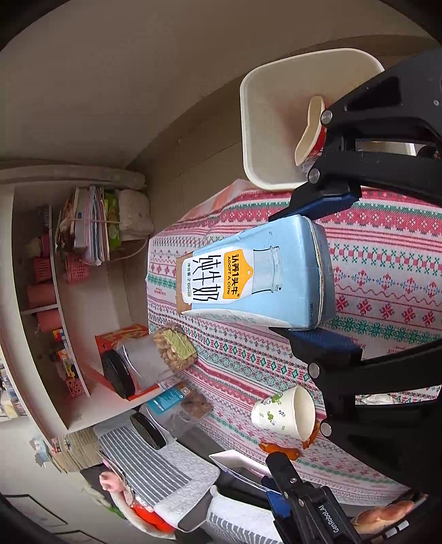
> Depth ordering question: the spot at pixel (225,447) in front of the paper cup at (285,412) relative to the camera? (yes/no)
no
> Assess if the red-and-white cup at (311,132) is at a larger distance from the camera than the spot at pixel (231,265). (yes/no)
yes
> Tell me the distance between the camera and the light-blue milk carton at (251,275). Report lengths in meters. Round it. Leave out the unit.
0.11
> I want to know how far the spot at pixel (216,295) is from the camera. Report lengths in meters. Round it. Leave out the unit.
0.13
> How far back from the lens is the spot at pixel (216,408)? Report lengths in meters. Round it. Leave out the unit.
0.40
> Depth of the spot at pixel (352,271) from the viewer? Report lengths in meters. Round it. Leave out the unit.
0.20
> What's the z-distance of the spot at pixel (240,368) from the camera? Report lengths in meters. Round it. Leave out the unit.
0.33
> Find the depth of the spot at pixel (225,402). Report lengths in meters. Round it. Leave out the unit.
0.36
